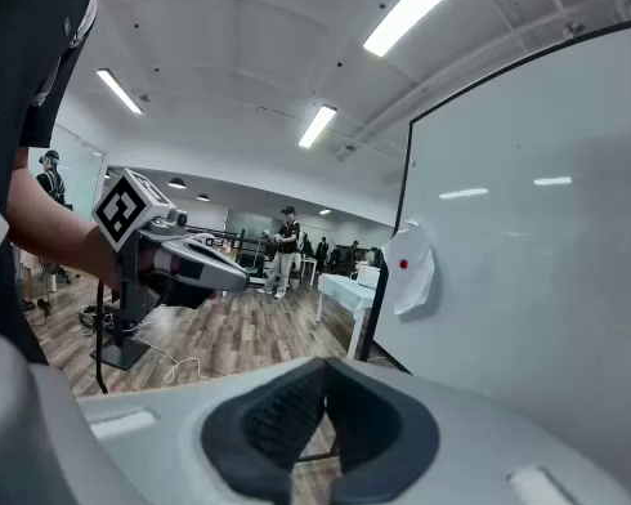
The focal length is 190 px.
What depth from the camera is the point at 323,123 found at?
2.539 metres

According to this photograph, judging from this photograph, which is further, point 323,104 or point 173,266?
point 323,104

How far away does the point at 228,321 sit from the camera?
8.214 ft

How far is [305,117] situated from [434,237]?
389.5 cm

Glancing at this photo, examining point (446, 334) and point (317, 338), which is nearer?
point (446, 334)

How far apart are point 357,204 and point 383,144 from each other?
5.243 ft

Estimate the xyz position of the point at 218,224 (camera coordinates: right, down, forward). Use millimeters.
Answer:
(-2853, -825, 5403)

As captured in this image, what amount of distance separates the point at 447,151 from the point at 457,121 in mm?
106

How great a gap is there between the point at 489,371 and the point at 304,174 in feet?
15.029

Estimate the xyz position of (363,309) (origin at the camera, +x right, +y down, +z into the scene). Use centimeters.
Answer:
(49.2, 58.8, 189.7)

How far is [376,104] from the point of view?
271.7 cm

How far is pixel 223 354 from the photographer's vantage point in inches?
67.83

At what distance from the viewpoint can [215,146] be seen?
12.162ft

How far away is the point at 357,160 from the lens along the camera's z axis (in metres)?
4.490

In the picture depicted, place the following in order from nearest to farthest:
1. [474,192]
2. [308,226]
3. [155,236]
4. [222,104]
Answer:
[155,236] → [474,192] → [222,104] → [308,226]

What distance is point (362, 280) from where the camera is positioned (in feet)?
8.246

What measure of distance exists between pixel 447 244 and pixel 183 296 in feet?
1.941

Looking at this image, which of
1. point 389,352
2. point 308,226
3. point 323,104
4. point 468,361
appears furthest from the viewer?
point 308,226

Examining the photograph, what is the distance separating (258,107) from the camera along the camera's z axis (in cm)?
320.1

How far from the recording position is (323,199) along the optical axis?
4.591m

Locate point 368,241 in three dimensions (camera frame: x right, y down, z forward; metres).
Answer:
(1.575, -0.331, 5.594)

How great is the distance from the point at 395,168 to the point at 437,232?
4.696 m

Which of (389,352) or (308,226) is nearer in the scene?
(389,352)
